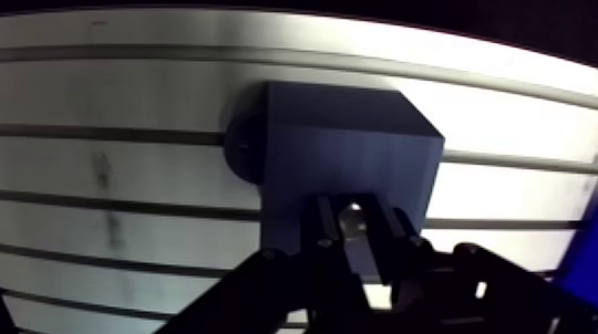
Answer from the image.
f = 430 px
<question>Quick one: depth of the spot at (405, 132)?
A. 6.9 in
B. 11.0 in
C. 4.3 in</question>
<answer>A</answer>
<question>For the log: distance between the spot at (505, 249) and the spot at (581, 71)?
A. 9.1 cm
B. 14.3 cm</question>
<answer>B</answer>
